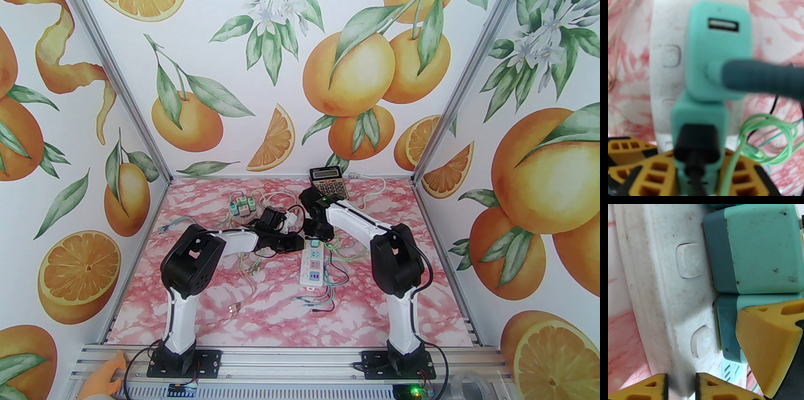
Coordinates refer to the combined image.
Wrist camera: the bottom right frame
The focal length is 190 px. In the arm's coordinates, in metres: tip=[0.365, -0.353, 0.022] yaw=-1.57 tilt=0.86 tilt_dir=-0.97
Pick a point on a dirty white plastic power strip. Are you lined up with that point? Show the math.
Dirty white plastic power strip: pixel (655, 258)
Spot straight below the gripper: (670, 374)
Offset right in the image ≈ -0.018 m
Offset up in the image ≈ 0.059 m
Image right, in the arm's axes = (cos(yaw), sin(yaw)) = (cos(-1.57), sin(-1.57)) = (0.001, -1.000)
Image up, in the arm's axes = (-sin(yaw), cos(yaw)) = (1.000, 0.001)
Move = offset right × image right + offset up × image up = -0.018 × (0.001, -1.000) + 0.059 × (1.000, 0.001) = (0.059, 0.018) m
New position = tip + move = (0.365, -0.353) + (0.059, 0.018) = (0.424, -0.335) m
Distance to move = √(0.059² + 0.018²) = 0.062 m
Lined up (within 0.02 m)? 0.062 ≥ 0.02, so no
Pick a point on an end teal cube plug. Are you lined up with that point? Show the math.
End teal cube plug: pixel (726, 326)
Spot straight below the gripper: (670, 374)
Offset right in the image ≈ 0.021 m
Offset up in the image ≈ 0.027 m
Image right, in the arm's axes = (cos(yaw), sin(yaw)) = (cos(-1.57), sin(-1.57)) = (0.001, -1.000)
Image up, in the arm's axes = (-sin(yaw), cos(yaw)) = (1.000, 0.001)
Move = offset right × image right + offset up × image up = 0.021 × (0.001, -1.000) + 0.027 × (1.000, 0.001) = (0.027, -0.021) m
New position = tip + move = (0.365, -0.353) + (0.027, -0.021) = (0.392, -0.374) m
Distance to move = √(0.027² + (-0.021)²) = 0.034 m
Lined up (within 0.02 m)? 0.034 ≥ 0.02, so no
